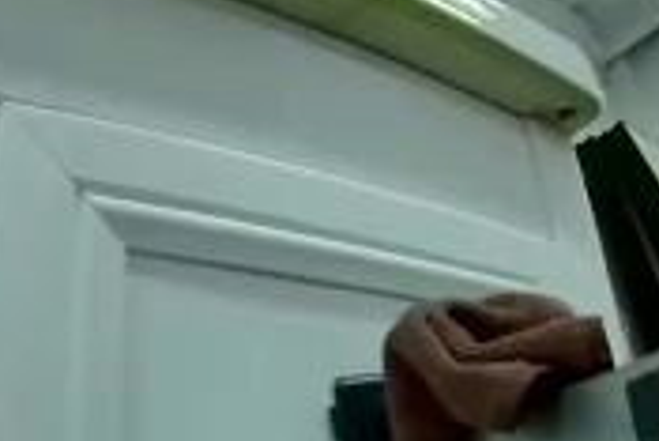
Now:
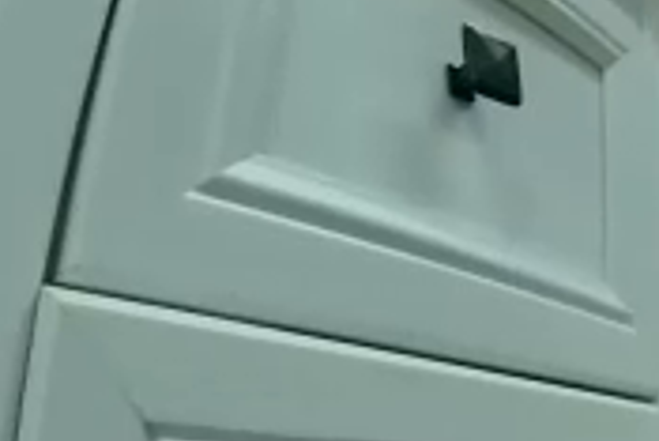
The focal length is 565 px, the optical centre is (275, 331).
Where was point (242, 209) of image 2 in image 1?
out of view
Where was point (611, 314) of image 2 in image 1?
out of view
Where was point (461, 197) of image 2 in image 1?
out of view
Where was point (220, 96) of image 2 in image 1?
out of view
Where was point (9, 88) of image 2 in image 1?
out of view
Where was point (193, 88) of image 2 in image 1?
out of view
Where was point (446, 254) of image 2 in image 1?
out of view
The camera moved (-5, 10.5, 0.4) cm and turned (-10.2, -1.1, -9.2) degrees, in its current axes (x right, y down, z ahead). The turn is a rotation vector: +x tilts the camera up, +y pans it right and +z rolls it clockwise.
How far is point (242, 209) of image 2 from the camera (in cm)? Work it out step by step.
Match in image 1: out of view, so can't triangulate
Estimated depth ≈ 16.4 cm
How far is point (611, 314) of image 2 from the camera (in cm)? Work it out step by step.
Match in image 1: out of view, so can't triangulate
Estimated depth ≈ 24.8 cm
